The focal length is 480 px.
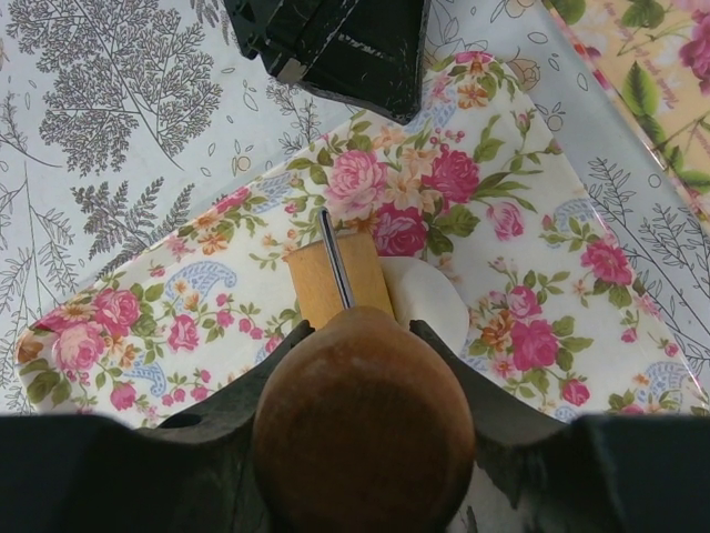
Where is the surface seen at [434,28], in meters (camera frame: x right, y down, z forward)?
(0.040, -0.119, 0.239)

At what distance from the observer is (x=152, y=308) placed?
10.24 inches

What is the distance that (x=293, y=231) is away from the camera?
0.248 m

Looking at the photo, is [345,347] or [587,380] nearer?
[345,347]

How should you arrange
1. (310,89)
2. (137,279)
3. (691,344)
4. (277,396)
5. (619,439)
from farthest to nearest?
(137,279) > (691,344) > (310,89) > (277,396) > (619,439)

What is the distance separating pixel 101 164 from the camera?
0.868 ft

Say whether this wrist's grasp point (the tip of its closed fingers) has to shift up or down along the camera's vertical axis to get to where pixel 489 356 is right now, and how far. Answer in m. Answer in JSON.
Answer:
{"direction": "down", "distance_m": 0.025}

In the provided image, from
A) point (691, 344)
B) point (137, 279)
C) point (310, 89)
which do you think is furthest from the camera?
point (137, 279)

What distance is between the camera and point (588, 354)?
0.760 ft

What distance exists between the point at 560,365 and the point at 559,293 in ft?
0.117

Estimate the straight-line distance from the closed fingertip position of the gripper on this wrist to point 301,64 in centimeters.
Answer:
8.8

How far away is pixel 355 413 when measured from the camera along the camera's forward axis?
0.071m

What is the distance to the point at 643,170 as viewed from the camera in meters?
0.227

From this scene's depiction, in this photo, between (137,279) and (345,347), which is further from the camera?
(137,279)

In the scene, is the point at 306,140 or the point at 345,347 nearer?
the point at 345,347

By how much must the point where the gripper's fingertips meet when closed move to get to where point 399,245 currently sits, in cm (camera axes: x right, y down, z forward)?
(2.0, -3.0, 9.2)

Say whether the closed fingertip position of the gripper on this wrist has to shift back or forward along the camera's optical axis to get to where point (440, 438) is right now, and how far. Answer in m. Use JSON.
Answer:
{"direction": "back", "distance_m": 0.079}

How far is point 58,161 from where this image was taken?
10.56 inches

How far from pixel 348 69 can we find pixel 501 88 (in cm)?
8.5

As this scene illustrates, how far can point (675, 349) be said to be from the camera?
227mm

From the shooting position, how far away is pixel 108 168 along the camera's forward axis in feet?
0.867

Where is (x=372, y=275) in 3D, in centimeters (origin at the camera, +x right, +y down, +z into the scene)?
(0.7, 0.4, 20.3)

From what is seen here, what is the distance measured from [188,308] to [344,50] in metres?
0.153

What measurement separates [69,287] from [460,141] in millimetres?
226

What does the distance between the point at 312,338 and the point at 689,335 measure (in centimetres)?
22.6

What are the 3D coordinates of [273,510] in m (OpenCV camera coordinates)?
(-0.012, 0.036, 0.071)

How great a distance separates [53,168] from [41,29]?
7.6cm
